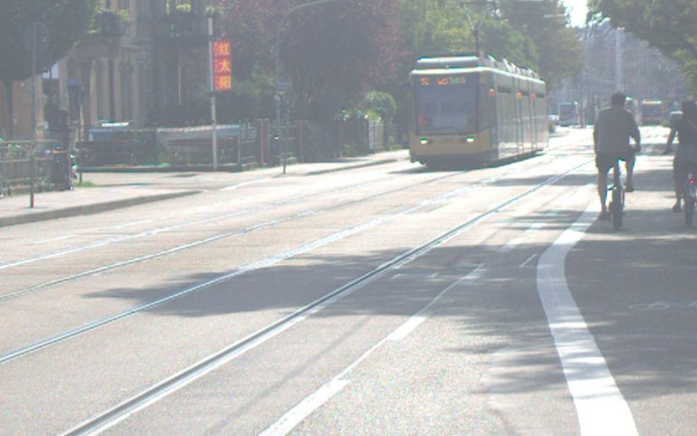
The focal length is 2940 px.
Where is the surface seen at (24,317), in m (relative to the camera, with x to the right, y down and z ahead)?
(-2.48, 0.76, 22.51)

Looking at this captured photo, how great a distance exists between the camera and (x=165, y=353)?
18.6 m

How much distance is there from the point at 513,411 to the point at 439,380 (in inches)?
43.9

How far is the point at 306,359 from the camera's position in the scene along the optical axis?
17.7 m

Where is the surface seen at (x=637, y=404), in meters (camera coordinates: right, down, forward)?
(1.41, 0.91, 14.55)

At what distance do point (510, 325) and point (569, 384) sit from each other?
176 inches

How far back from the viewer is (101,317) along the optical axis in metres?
22.1

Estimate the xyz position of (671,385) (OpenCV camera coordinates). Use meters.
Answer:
(1.67, 0.86, 15.44)

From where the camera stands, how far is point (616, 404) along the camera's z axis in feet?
47.8

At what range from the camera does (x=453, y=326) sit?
20.2 meters

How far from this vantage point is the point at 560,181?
3848cm

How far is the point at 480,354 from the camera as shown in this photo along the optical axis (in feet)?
58.4

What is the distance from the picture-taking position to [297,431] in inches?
542

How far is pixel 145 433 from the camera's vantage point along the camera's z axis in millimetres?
14007
